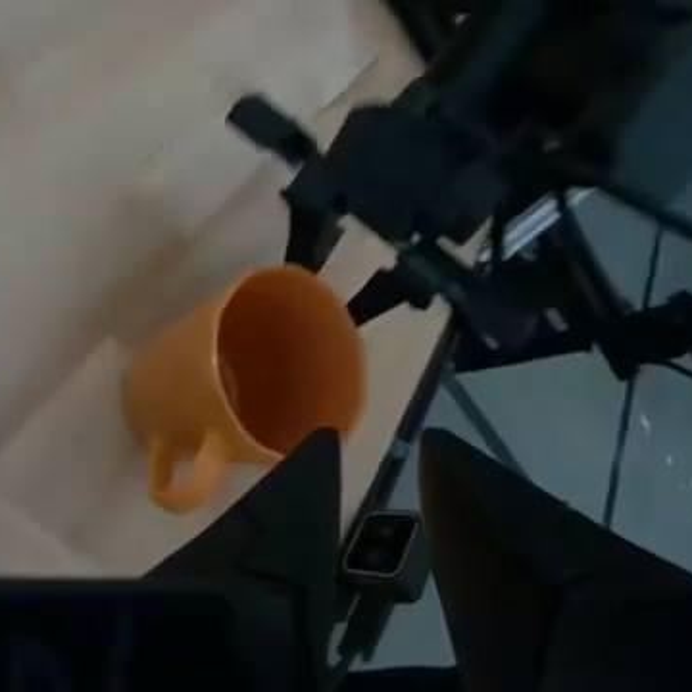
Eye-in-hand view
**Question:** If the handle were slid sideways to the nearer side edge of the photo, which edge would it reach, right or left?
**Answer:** Left.

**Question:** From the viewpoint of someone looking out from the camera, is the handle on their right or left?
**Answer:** Left.

